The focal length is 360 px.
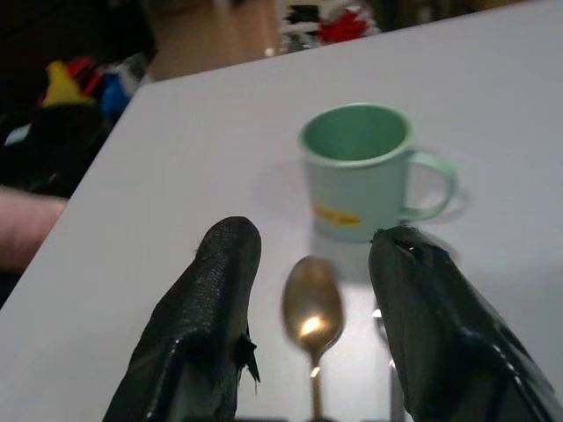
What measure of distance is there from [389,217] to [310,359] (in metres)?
0.112

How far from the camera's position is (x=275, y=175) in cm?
37.2

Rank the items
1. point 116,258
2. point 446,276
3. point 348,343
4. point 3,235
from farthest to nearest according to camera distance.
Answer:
point 3,235 > point 116,258 > point 348,343 > point 446,276

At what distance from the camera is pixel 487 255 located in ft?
0.855

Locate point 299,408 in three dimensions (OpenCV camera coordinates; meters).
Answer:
(0.008, 0.116, 0.211)

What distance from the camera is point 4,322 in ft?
1.001

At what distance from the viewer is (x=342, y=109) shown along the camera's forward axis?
0.928 ft

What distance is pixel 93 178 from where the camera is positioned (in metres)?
0.446

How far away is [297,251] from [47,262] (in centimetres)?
24.9

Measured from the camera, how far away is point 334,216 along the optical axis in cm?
26.6

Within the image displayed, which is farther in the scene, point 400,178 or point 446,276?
point 400,178

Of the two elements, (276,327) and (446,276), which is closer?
(446,276)

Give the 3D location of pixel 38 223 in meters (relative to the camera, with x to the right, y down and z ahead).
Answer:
(-0.425, 0.021, 0.612)

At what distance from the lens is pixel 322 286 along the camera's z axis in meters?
0.251

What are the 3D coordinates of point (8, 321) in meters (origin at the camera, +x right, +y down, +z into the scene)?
(-0.237, 0.094, 0.305)

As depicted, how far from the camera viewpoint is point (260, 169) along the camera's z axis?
1.266ft

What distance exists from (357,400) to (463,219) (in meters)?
0.164

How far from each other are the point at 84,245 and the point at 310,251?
23.0 cm

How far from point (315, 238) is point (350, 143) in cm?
8.3

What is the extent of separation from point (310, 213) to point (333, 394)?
0.502ft

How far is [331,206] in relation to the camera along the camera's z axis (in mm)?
260

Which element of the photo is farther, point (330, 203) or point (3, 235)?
point (3, 235)

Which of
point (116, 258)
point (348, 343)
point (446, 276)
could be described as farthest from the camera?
point (116, 258)
